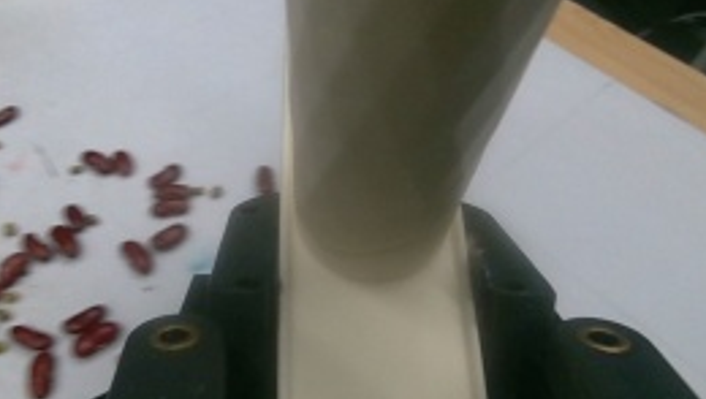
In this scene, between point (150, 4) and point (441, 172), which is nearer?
point (441, 172)

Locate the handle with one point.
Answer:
(386,351)

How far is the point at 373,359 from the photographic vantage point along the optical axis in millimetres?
80

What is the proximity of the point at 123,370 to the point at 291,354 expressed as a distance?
0.078 feet

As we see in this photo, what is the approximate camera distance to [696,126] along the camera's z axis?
35.0 cm

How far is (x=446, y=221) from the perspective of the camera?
9.4 centimetres

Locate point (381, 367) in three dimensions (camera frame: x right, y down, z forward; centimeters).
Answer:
(0.4, 2.3, 7.9)

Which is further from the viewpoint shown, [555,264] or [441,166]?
[555,264]

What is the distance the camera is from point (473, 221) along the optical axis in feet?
0.326

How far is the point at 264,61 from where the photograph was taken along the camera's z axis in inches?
12.68

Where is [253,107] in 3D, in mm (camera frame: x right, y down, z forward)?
(-50, -46, 296)

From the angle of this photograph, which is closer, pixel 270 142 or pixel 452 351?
pixel 452 351

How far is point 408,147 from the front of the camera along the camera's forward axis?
7.7cm

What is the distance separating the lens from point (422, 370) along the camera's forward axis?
79mm

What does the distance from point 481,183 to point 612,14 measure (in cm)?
162.7

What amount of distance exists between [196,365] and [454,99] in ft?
0.141

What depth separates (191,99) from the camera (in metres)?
0.292
